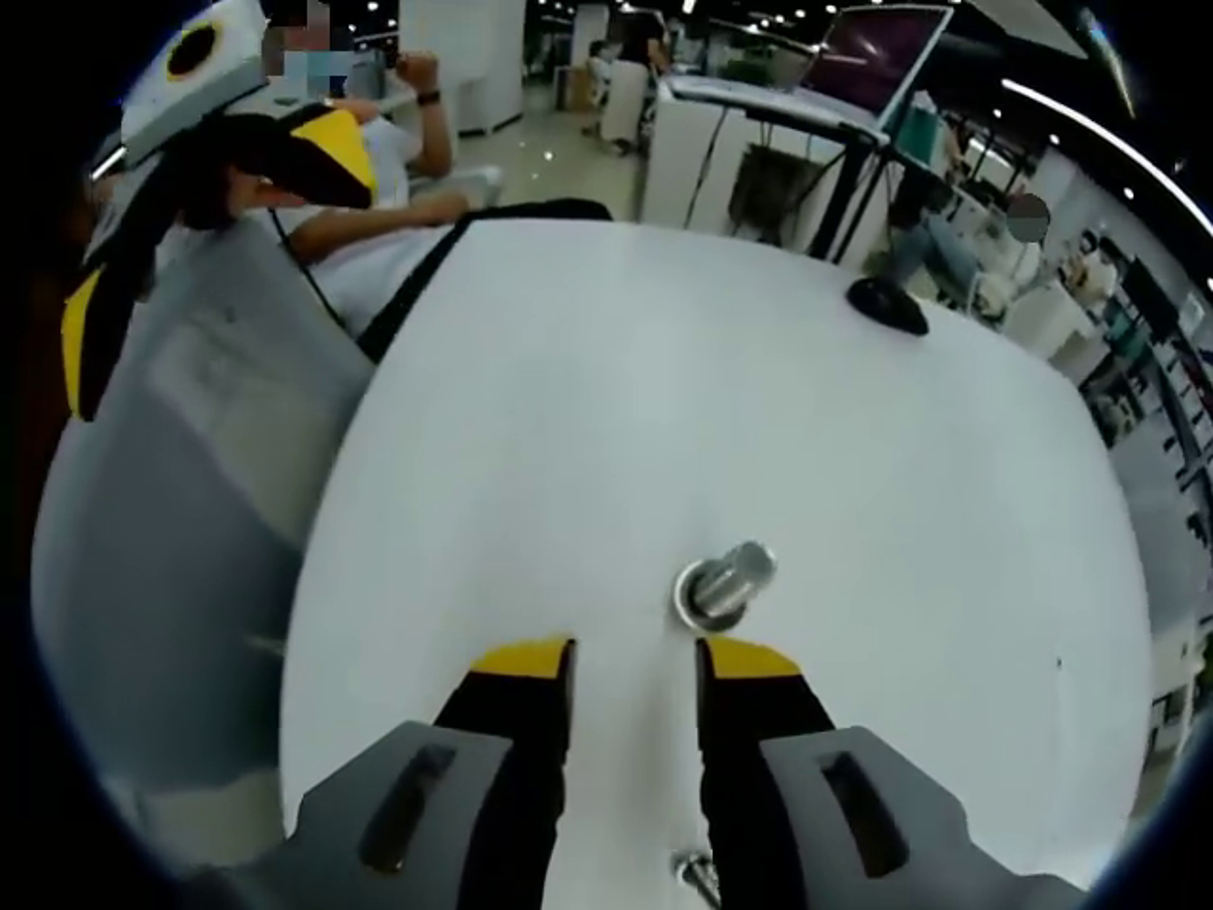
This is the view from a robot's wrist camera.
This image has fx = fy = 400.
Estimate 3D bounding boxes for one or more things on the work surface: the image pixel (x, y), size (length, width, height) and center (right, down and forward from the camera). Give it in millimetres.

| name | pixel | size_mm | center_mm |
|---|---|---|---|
| silver metal bolt | [713, 596] | [36, 29, 65] | [48, 55, 159] |

